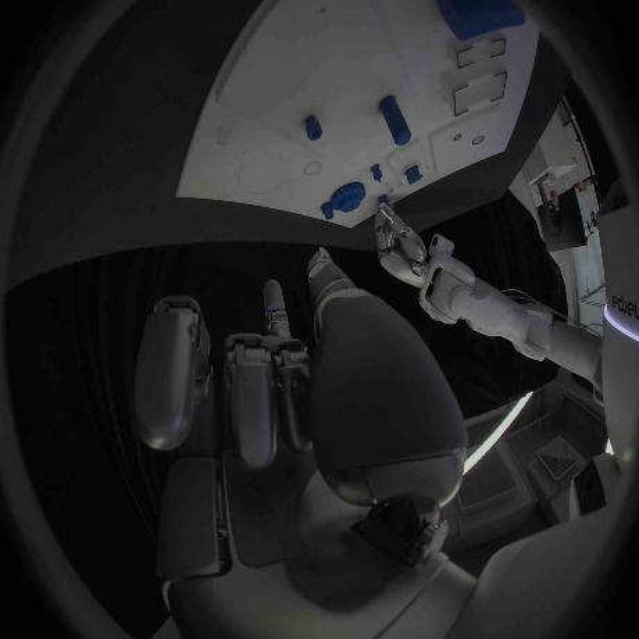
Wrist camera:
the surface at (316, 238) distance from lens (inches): 18.4
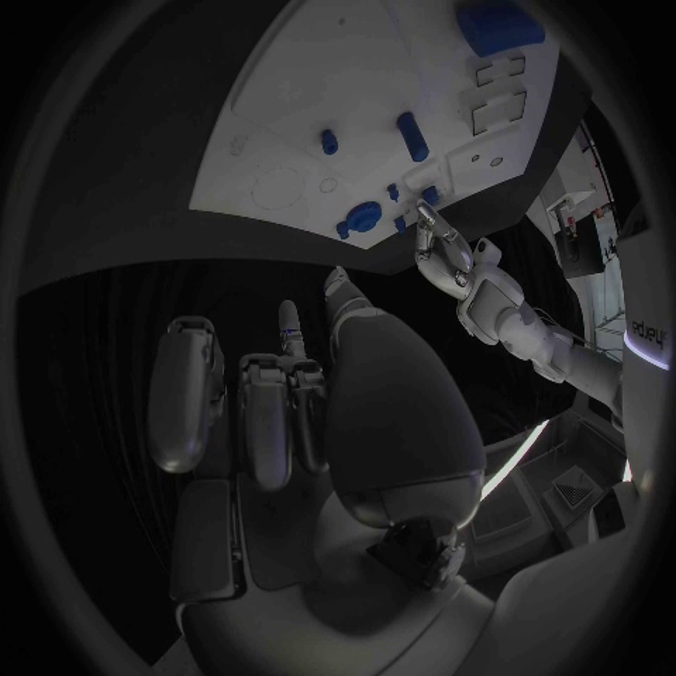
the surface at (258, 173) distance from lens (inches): 6.2
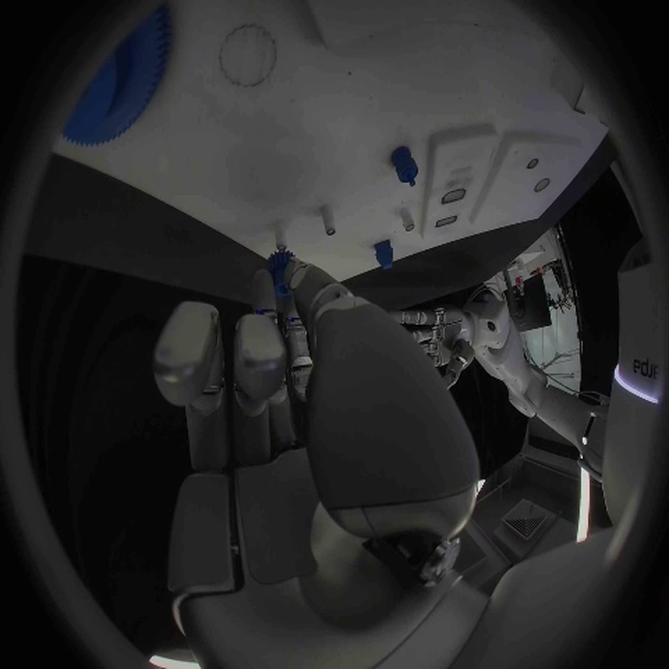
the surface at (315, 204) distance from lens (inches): 5.1
